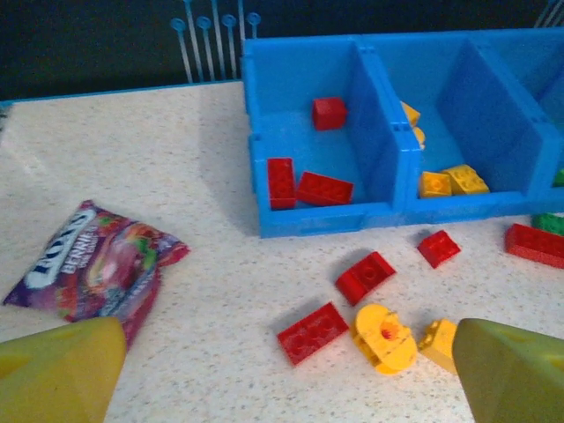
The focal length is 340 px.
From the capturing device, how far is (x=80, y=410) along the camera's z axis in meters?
0.076

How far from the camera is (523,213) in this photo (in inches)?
15.82

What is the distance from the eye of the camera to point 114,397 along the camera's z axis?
0.309 m

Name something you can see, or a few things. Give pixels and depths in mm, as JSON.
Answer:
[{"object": "purple snack packet", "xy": [84, 264], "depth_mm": 341}, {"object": "orange-yellow brick", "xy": [437, 340], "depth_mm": 313}, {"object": "small red brick", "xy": [437, 248], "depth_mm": 381}, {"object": "blue bin", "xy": [327, 221], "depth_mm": 362}]

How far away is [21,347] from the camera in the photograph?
0.073 m

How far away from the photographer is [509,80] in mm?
398

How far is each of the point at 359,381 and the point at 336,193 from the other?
20.4 centimetres

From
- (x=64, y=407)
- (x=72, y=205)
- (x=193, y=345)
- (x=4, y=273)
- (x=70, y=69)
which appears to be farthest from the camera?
(x=70, y=69)

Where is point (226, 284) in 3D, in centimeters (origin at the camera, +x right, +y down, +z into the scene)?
(-6.0, 7.9, 37.1)

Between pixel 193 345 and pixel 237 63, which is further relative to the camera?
pixel 237 63

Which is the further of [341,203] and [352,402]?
[341,203]

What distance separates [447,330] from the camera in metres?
0.319

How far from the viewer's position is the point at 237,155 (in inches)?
18.57

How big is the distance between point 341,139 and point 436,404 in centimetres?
33.6

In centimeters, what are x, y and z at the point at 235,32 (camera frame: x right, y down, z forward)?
(-7.0, -27.2, 51.8)

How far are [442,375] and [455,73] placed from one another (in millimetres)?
393

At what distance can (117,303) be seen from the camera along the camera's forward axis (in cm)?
32.7

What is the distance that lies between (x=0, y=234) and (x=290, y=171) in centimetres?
34.9
